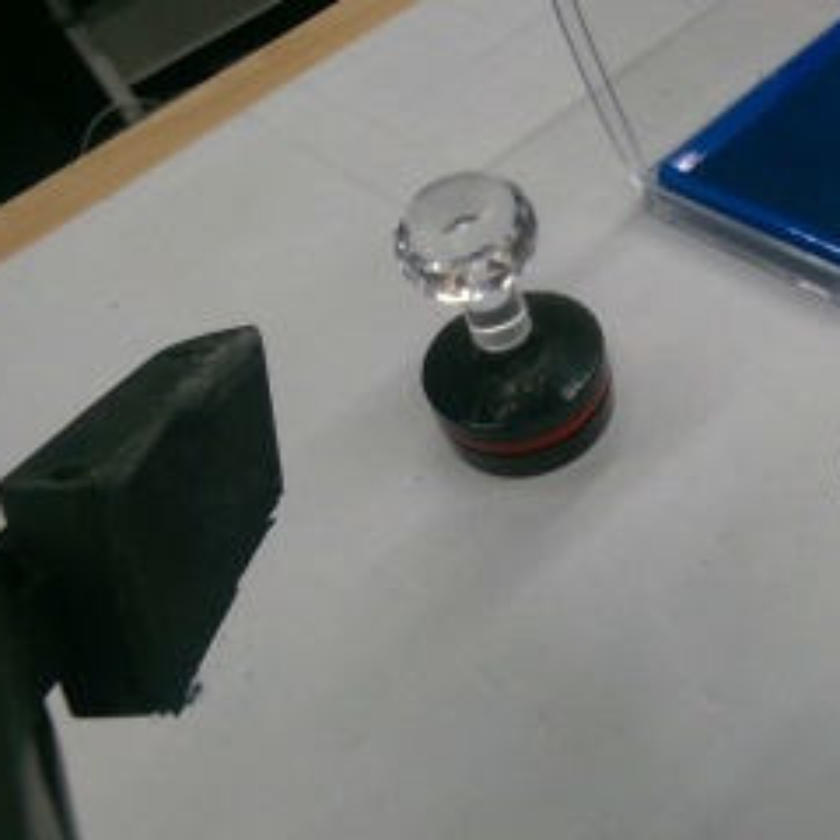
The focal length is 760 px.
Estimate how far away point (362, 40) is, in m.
0.407
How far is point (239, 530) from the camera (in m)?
0.091
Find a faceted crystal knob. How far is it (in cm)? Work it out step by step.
Position in the image: (467, 232)
Edges: (398, 256), (524, 265)
Span in pixels = sqrt((524 - 398)^2 + (265 - 256)^2) = 126 px
True span ≈ 2.9 cm
Distance from the camera = focal length * true span / span in pixels = 760 * 2.9 / 126 = 17.5 cm
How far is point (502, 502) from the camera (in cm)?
21.4
